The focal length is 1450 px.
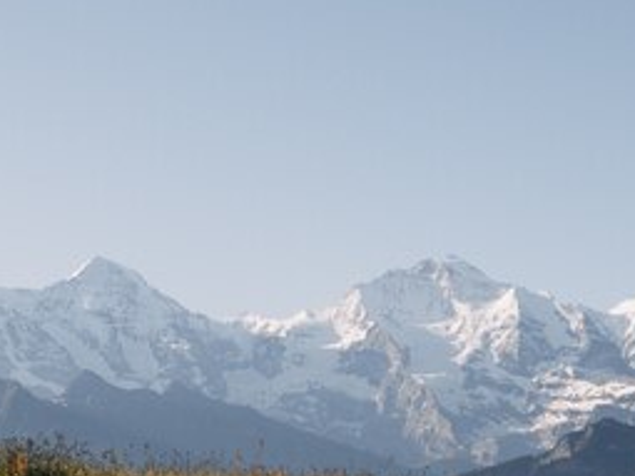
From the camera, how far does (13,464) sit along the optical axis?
32408 millimetres

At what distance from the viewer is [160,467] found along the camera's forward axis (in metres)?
37.3

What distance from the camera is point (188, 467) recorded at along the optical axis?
3820 cm

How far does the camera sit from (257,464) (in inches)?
1408
